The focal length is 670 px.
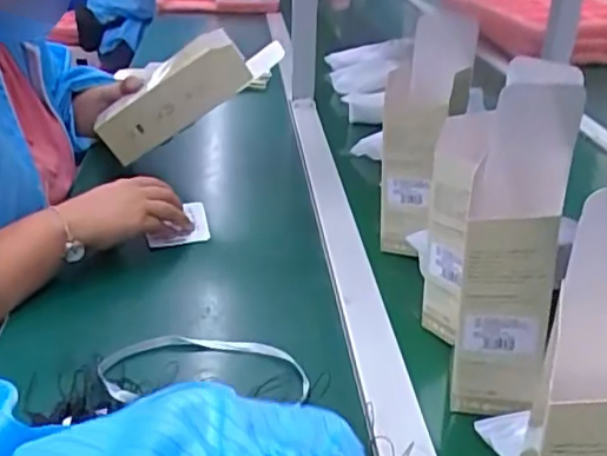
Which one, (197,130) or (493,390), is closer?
(493,390)

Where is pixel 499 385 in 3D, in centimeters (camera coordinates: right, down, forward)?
(14.6, 11.8, 50.6)

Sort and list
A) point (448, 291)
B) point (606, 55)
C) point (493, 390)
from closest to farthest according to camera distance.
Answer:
point (493, 390) → point (448, 291) → point (606, 55)

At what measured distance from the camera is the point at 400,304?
0.698 metres

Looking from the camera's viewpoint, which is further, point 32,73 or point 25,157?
point 32,73

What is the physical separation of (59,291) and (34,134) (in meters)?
0.267

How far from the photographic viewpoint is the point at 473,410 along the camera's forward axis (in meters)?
0.519

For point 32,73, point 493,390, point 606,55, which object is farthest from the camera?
point 606,55

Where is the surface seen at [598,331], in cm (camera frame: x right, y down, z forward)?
(15.1, 5.3, 34.8)

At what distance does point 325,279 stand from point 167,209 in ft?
0.633

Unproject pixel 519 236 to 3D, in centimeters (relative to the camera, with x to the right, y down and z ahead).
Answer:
(14.3, 0.5, 44.9)

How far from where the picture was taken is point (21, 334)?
659 millimetres

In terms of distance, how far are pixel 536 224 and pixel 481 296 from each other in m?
0.064

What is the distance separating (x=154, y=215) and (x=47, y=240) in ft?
0.386

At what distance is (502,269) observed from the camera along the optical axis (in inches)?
18.15

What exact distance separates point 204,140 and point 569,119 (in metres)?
0.559

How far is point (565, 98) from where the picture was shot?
18.92 inches

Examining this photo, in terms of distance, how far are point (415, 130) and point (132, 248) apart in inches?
12.68

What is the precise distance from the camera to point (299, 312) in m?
0.766

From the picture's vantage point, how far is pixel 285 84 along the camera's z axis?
1.242 m

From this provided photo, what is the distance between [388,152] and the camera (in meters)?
0.699

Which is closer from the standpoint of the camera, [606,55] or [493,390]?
[493,390]

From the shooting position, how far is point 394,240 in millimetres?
749
